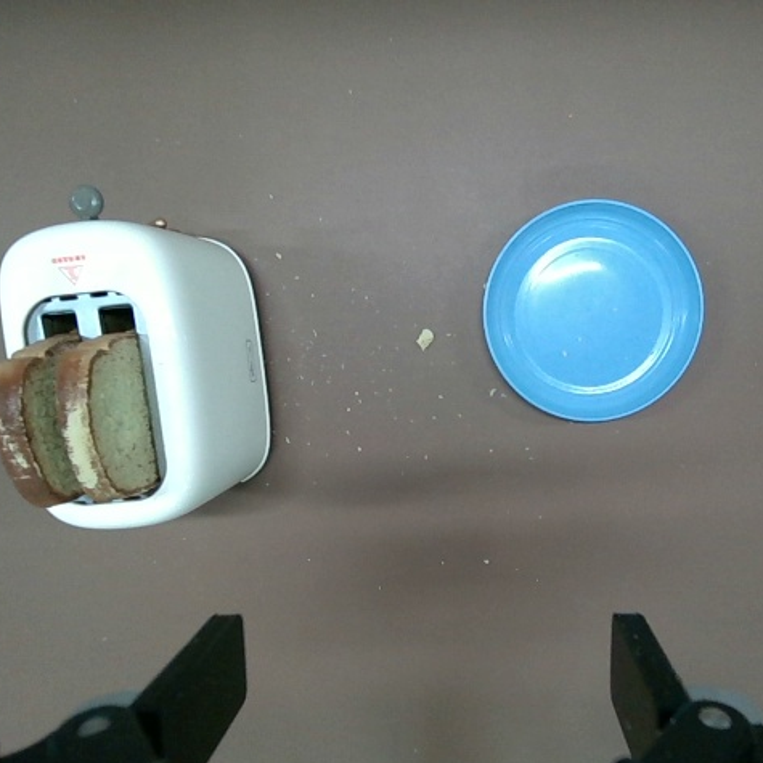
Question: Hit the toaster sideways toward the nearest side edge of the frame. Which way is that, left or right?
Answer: left

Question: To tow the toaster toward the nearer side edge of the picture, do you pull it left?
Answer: yes

